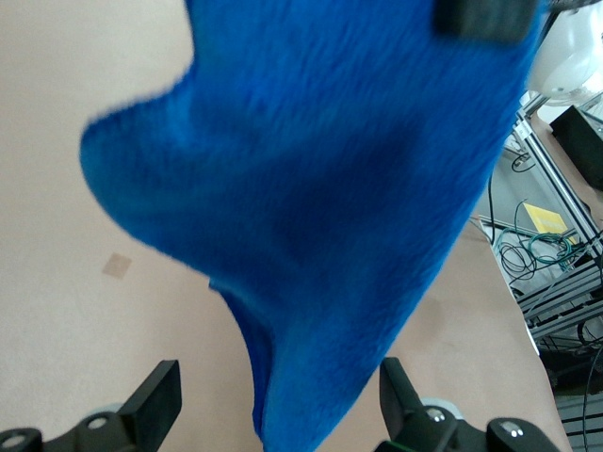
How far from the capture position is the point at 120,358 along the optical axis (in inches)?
15.24

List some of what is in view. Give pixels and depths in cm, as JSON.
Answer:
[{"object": "towel", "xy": [320, 208], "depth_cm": 12.7}]

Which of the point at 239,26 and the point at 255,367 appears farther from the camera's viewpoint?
the point at 255,367

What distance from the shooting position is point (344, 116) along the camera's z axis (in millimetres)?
105

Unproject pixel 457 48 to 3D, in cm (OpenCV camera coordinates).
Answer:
(3.7, -4.4, 8.8)

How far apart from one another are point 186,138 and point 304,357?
99 millimetres

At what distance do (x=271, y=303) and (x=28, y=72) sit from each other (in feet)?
2.05

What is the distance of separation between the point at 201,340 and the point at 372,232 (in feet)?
1.21

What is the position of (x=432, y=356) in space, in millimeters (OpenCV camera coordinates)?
(205, 202, 580)

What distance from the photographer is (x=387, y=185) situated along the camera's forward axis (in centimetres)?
11.3

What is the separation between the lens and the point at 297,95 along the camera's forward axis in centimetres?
10.4

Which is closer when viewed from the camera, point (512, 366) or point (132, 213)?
point (132, 213)

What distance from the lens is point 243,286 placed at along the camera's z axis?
16.0 cm

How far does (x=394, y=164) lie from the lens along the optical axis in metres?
0.11

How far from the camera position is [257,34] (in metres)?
0.10

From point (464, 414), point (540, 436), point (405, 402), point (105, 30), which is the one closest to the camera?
point (540, 436)

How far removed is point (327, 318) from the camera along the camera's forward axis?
0.14 meters

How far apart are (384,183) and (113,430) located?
0.11 meters
